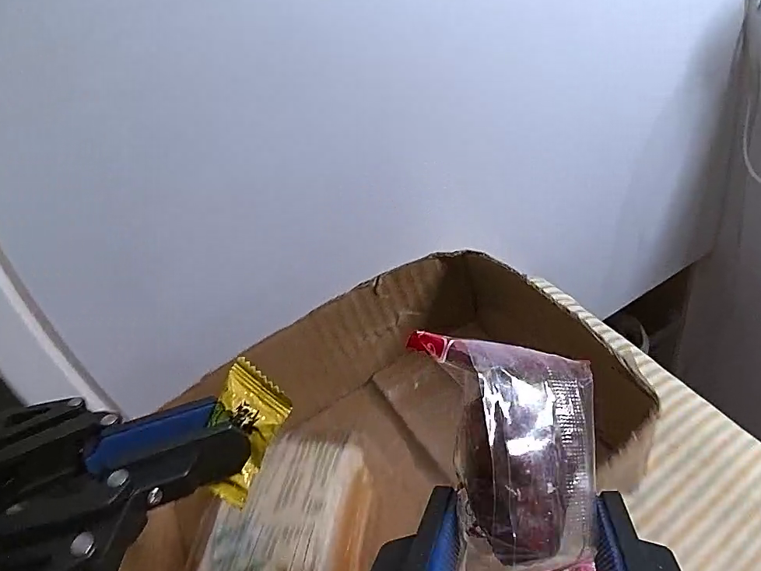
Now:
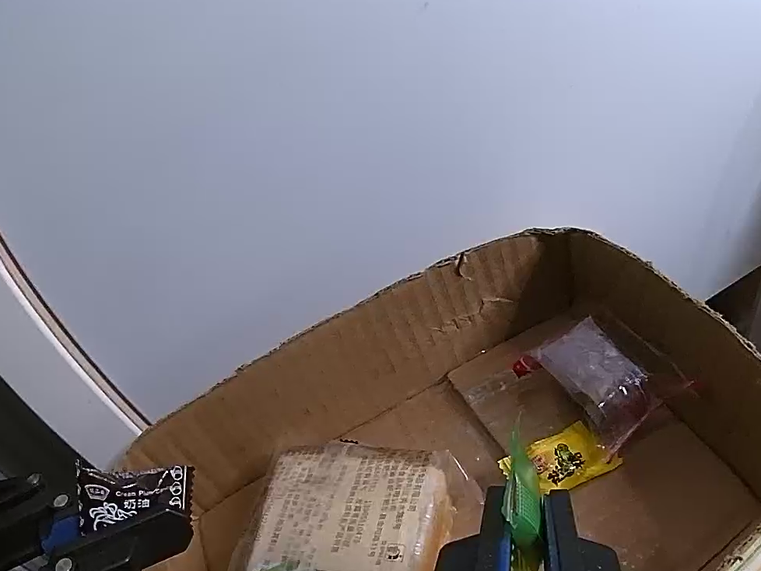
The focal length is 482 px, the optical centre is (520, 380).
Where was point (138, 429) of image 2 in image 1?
hidden
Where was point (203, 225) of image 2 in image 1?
[173, 260]
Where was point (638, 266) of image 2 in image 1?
[518, 280]
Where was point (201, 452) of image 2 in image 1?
hidden
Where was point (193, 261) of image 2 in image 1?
[165, 290]
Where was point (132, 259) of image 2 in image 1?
[118, 289]
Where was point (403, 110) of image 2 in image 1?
[326, 162]
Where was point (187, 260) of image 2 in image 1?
[161, 289]
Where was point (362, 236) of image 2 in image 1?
[299, 265]
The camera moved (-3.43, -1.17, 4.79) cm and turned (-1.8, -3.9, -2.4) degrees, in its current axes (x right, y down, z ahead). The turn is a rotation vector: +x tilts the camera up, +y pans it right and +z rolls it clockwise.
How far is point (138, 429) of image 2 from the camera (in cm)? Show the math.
Same point in image 1: hidden, so can't triangulate
Depth: about 19.1 cm
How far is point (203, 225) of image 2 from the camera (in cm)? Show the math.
Same point in image 1: (173, 260)
Lens distortion: too large to triangulate
Depth: about 16.5 cm
